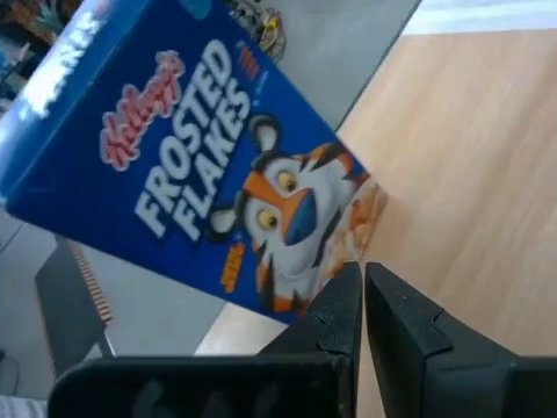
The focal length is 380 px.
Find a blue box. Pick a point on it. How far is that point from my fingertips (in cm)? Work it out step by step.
Where the fingertips would meet: at (363, 278), depth ≈ 11.0 cm
Blue box: at (196, 174), depth ≈ 10.8 cm
Forward = object depth - fingertip depth = 10.8 - 11.0 = -0.2 cm
Right of the fingertips ≈ -4.8 cm
Down from the fingertips ≈ -3.0 cm
Distance = √(forward² + right² + down²) = √((-0.2)² + (-4.8)² + (-3.0)²) = 5.7 cm
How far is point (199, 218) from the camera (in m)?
0.112
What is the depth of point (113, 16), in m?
0.089
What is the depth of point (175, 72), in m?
0.097
